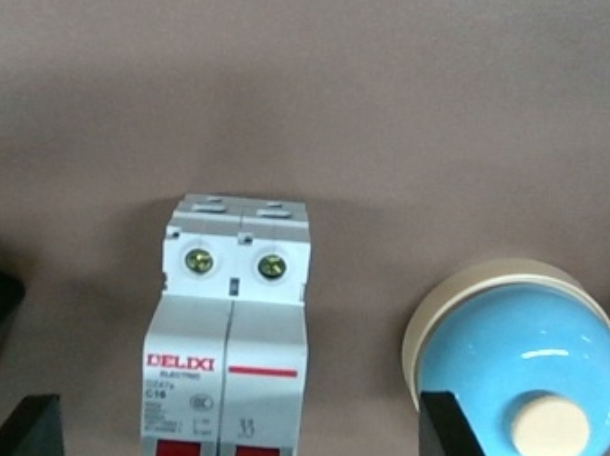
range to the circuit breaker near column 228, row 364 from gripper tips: 20 mm
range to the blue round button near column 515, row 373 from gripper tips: 73 mm
